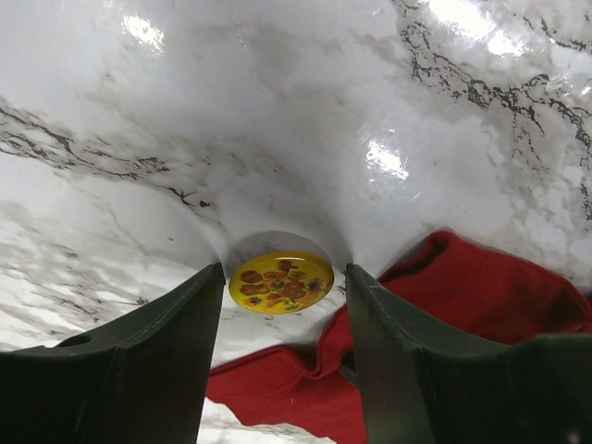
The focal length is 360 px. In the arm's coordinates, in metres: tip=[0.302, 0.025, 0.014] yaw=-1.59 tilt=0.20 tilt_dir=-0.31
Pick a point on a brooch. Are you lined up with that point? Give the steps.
Brooch: pixel (279, 284)
Going straight down, the gripper lands at: (282, 272)
Error right in the picture ~ -0.002 m
Error up in the picture ~ -0.005 m
Picture right, in the arm's axes = (cos(yaw), sin(yaw)) = (cos(-1.59), sin(-1.59)) = (-0.019, -1.000)
Picture up, in the arm's axes = (-sin(yaw), cos(yaw)) = (1.000, -0.019)
Move = error right * picture right + error up * picture up = -0.002 * (-0.019, -1.000) + (-0.005) * (1.000, -0.019) = (-0.005, 0.002) m
Goal = tip + move = (0.302, 0.025) + (-0.005, 0.002) = (0.297, 0.027) m
Length of the move = sqrt((-0.005)**2 + 0.002**2) = 0.005 m
Lined up (within 0.02 m)? 0.005 < 0.02, so yes
